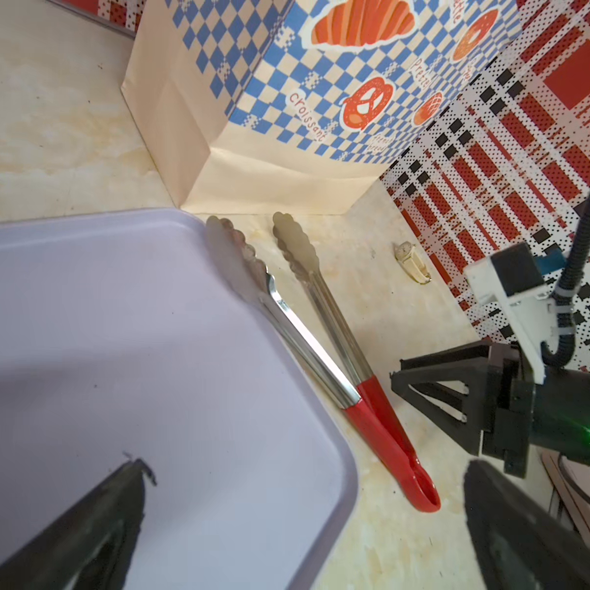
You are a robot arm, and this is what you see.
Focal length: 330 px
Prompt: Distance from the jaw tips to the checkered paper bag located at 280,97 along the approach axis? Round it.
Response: 22cm from the fingertips.

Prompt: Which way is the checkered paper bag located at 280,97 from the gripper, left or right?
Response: Hmm, left.

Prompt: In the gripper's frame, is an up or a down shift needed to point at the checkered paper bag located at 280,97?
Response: It's up.

